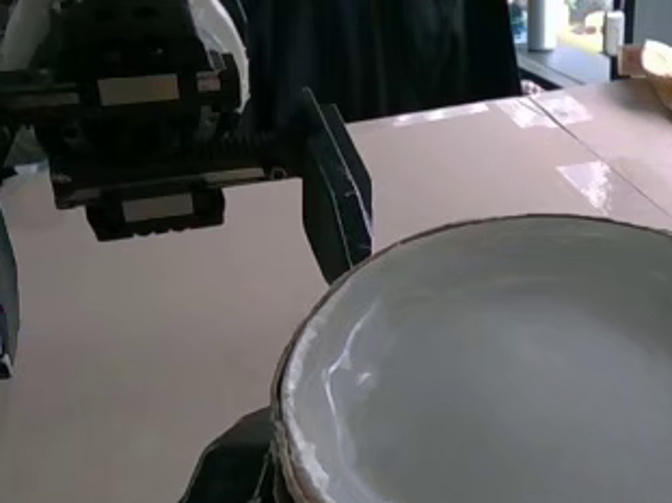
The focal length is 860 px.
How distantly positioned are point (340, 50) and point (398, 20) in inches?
2.95

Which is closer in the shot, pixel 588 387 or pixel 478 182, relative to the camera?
pixel 588 387

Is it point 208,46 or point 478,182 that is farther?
point 478,182

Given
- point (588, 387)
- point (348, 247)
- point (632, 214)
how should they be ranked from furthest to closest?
point (632, 214) → point (348, 247) → point (588, 387)

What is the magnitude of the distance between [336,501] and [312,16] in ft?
3.24

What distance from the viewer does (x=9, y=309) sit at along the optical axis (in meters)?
0.20

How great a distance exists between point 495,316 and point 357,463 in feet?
0.07

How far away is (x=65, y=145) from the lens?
234 mm

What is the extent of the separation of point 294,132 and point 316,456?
0.604 feet

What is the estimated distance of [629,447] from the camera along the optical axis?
6.8 cm

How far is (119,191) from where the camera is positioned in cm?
24.0

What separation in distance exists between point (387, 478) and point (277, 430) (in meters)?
0.01

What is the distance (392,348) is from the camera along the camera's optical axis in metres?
0.08

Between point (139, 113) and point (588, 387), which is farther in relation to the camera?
point (139, 113)

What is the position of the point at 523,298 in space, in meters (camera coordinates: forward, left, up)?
(0.084, -0.019, -0.005)

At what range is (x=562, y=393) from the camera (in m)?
0.07

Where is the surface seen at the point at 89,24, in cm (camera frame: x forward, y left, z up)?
(22.5, 6.0, 5.5)

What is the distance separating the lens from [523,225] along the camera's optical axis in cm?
9.0

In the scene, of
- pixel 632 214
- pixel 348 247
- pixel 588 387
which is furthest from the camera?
pixel 632 214

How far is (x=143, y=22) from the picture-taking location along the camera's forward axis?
0.23 meters

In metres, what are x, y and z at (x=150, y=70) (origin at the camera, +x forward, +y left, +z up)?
(0.225, 0.045, 0.045)

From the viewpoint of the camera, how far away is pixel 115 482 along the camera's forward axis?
1.157 feet

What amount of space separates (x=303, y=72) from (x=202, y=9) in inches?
31.40
